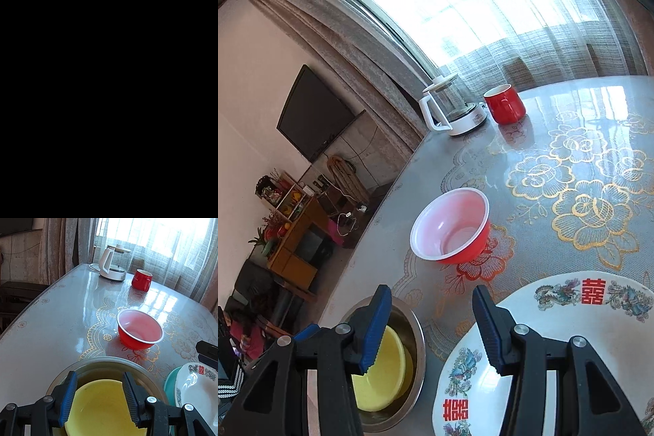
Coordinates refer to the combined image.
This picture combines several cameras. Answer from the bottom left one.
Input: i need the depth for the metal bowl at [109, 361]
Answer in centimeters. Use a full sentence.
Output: Measured from the camera, the metal bowl at [109, 361] is 19.4 centimeters away.
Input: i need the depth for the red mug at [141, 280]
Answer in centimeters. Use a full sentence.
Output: Measured from the camera, the red mug at [141, 280] is 55.6 centimeters away.
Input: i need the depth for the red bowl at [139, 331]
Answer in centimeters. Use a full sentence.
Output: Measured from the camera, the red bowl at [139, 331] is 34.3 centimeters away.
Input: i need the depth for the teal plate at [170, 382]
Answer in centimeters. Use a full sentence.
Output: Measured from the camera, the teal plate at [170, 382] is 23.6 centimeters away.
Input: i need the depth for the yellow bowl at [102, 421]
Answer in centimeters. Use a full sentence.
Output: Measured from the camera, the yellow bowl at [102, 421] is 15.9 centimeters away.
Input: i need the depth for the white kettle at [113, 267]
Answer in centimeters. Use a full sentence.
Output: Measured from the camera, the white kettle at [113, 267] is 59.8 centimeters away.
